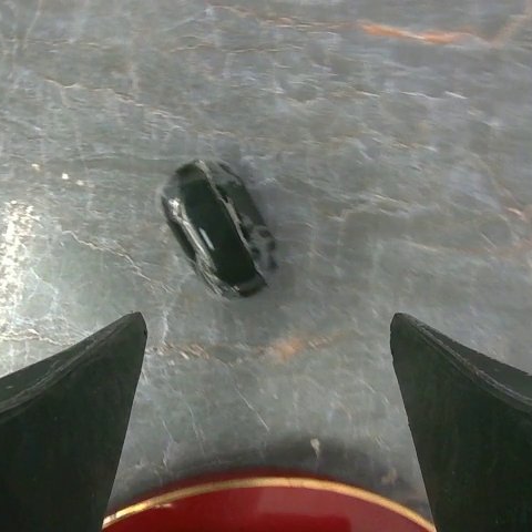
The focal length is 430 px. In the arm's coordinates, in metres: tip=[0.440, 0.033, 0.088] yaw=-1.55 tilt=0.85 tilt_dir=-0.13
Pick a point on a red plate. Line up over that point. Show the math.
Red plate: pixel (232, 503)
Spot straight below the gripper: (244, 304)
Error right in the picture ≈ -0.007 m
Error up in the picture ≈ -0.101 m
Picture right, in the arm's axes = (cos(yaw), sin(yaw)) = (cos(-1.55), sin(-1.55)) = (0.021, -1.000)
Picture up, in the arm's axes = (-sin(yaw), cos(yaw)) = (1.000, 0.021)
Move = error right × picture right + error up × picture up = -0.007 × (0.021, -1.000) + (-0.101) × (1.000, 0.021) = (-0.101, 0.005) m
Goal = tip + move = (0.440, 0.033) + (-0.101, 0.005) = (0.339, 0.038) m
Length of the move = √((-0.101)² + 0.005²) = 0.101 m
Lined up before moving (within 0.02 m)? 0.101 ≥ 0.02, so no
